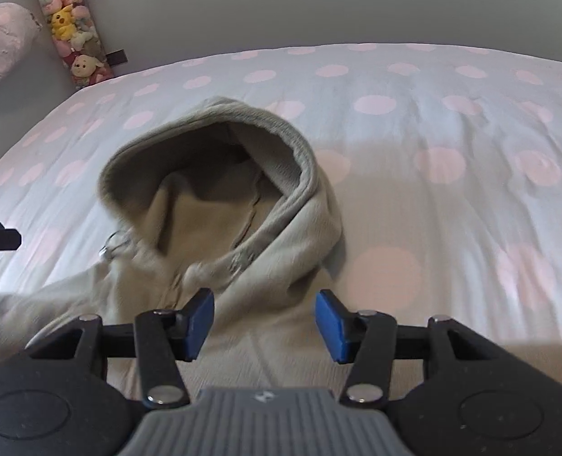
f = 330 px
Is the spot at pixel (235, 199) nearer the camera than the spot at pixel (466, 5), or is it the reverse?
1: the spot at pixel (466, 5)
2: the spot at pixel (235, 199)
2

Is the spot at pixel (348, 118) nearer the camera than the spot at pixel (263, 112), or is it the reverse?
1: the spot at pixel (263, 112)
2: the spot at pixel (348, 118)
1

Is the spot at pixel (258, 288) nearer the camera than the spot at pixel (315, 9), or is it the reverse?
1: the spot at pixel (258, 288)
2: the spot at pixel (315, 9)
1

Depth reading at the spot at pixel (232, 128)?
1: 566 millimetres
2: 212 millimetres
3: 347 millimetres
3

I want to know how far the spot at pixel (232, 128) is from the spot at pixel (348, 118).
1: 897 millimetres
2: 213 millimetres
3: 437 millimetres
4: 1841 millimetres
2

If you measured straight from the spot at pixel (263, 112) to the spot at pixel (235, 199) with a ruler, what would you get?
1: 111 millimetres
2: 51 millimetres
1

